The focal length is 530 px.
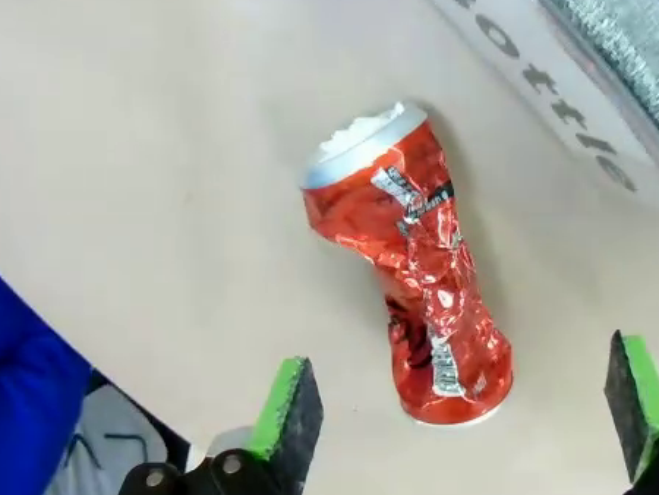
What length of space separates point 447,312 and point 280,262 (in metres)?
0.093

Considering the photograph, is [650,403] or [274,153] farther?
[274,153]

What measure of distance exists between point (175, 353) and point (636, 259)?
25.4 centimetres

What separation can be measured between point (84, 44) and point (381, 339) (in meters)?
0.203

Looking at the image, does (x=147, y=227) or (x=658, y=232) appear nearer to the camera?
(x=658, y=232)

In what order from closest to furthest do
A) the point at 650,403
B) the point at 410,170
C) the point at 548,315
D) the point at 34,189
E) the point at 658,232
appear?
the point at 650,403 → the point at 410,170 → the point at 658,232 → the point at 548,315 → the point at 34,189

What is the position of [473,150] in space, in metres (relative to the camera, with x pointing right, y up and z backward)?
(0.057, 0.038, -0.202)

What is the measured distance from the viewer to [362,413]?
29.2 cm

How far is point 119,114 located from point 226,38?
0.225ft

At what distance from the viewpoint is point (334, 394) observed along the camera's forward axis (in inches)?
11.39

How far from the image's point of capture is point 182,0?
19.9 cm

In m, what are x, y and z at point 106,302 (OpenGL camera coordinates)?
(-0.134, -0.034, -0.300)

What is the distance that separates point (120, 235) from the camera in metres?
0.270

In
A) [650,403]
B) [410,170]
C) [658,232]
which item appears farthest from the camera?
[658,232]

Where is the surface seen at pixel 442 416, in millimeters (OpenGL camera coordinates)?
(45, -69, -203)

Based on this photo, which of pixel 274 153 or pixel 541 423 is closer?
pixel 274 153

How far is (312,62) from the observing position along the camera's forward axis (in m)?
0.200

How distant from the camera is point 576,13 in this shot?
0.097 metres

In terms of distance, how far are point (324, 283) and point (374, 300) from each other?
0.025 metres

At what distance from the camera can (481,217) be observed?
8.46 inches

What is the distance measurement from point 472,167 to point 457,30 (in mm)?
56

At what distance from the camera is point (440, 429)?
285 mm

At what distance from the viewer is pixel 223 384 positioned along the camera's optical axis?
308 millimetres
